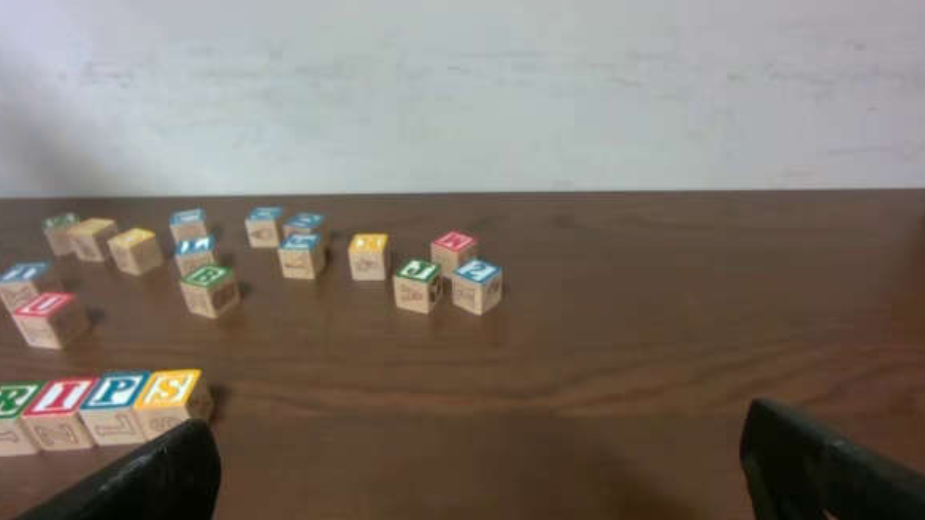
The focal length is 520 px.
the yellow-faced cube located at [368, 248] lateral position vs fingertips	left: 8.7 cm
forward distance from fingertips along the approach axis to the yellow-faced cube located at [368, 248]	33.9 cm
